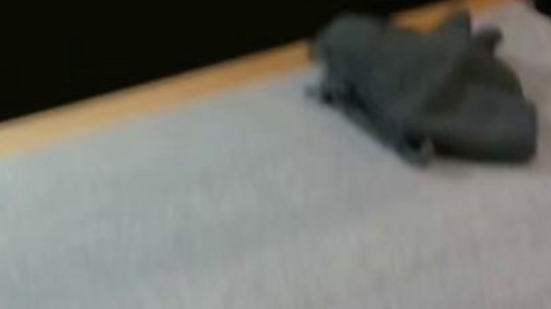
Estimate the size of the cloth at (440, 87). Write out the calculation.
Actual size ~ 17.7 cm
Edge pixels: (322, 87), (520, 87)
Size in pixels = 520 - 322 = 198 px
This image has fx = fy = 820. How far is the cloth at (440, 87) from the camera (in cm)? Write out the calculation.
Depth = focal length * actual size / size in pixels = 820 * 17.7 / 198 = 73.3 cm
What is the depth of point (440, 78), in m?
0.736
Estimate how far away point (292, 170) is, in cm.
72.1
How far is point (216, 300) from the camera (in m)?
0.600
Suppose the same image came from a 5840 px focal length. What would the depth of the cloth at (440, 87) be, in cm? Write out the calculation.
Depth = focal length * actual size / size in pixels = 5840 * 17.7 / 198 = 522.1 cm
